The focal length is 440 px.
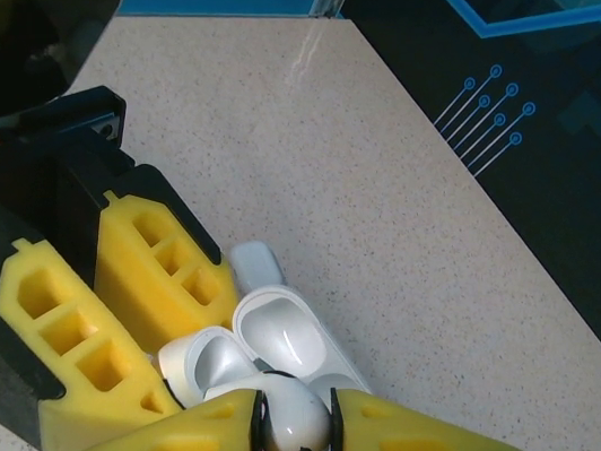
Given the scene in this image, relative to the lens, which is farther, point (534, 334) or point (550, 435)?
point (534, 334)

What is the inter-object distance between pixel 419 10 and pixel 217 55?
0.339 meters

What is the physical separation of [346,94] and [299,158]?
0.183 m

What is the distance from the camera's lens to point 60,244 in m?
0.144

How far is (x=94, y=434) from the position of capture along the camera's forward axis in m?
0.100

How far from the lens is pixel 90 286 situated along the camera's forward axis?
14.4cm

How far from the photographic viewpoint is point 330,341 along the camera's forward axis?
0.398 feet

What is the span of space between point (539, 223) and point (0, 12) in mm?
693

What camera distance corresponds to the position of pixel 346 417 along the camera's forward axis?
0.241 feet

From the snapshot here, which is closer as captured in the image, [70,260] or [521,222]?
[70,260]

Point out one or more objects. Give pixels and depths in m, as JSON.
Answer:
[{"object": "dark housing", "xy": [5, 24], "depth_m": 0.075}]

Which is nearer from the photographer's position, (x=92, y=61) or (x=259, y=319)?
(x=259, y=319)

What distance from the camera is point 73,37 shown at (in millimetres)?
90

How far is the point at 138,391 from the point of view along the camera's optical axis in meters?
0.106

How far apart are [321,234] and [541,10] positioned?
1.351 feet

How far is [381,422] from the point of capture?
7.2cm

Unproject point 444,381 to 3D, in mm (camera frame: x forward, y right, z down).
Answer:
(470, 155, 168)

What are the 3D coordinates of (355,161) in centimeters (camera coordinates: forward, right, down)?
(61.4, 7.5, -8.8)
